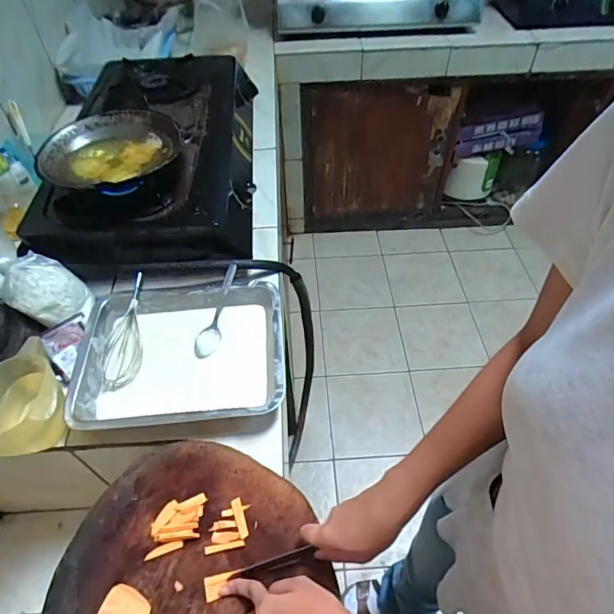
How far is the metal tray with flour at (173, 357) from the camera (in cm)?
68.8
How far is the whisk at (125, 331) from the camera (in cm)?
69.9
